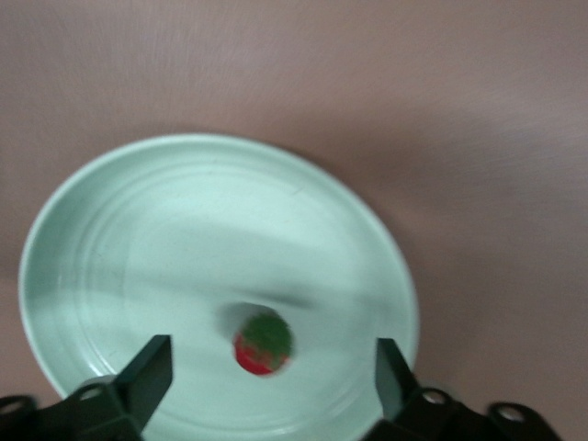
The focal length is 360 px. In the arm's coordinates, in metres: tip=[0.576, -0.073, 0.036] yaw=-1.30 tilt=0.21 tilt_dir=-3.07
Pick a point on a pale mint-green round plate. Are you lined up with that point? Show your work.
Pale mint-green round plate: at (178, 231)
Where the gripper would land: (277, 339)
Offset right in the image ~ -0.051 m
Offset up in the image ~ 0.051 m
Image right, in the arm's axes = (cos(yaw), sin(yaw)) = (cos(-1.30), sin(-1.30)) = (0.267, -0.964)
Image up, in the arm's axes = (-sin(yaw), cos(yaw)) = (0.964, 0.267)
Move = offset right * image right + offset up * image up = -0.051 * (0.267, -0.964) + 0.051 * (0.964, 0.267) = (0.036, 0.063) m
Target = tip + move = (0.576, -0.073) + (0.036, 0.063) = (0.612, -0.010) m
Distance to move = sqrt(0.036**2 + 0.063**2) = 0.073 m
Lined up (within 0.02 m)? 0.073 >= 0.02, so no
